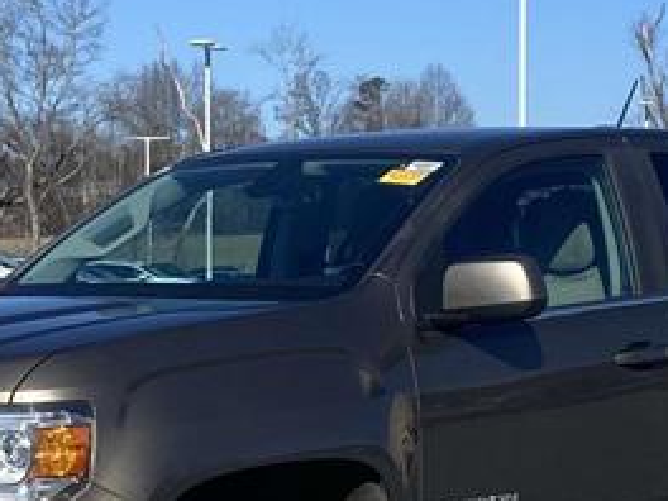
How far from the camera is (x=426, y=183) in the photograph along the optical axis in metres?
5.95

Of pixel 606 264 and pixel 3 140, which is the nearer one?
pixel 606 264

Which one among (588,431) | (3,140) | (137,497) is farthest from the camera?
(3,140)

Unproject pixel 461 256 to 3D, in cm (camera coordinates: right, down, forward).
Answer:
(39, 2, 586)

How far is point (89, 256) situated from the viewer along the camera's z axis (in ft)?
21.5

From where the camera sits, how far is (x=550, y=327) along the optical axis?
5845mm

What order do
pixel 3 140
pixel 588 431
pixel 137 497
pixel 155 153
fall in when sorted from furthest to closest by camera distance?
pixel 3 140 → pixel 155 153 → pixel 588 431 → pixel 137 497

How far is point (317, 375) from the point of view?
17.3 ft

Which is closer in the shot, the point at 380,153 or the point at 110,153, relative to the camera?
the point at 380,153

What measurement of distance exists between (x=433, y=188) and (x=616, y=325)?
2.40ft

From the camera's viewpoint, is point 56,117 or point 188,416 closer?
point 188,416

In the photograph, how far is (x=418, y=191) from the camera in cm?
592

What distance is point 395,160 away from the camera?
20.4 ft

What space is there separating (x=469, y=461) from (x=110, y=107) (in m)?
50.0

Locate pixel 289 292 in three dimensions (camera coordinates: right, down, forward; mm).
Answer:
(-130, 123, 5623)

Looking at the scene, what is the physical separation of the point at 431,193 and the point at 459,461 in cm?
86

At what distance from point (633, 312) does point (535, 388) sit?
57 centimetres

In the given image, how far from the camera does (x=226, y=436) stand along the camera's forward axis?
5.03 m

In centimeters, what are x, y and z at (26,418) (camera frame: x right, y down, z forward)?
(-76, 42, 476)

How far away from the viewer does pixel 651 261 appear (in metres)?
6.29

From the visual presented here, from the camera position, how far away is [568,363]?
5.83 metres

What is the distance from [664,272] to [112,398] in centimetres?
221

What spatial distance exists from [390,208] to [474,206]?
267 mm
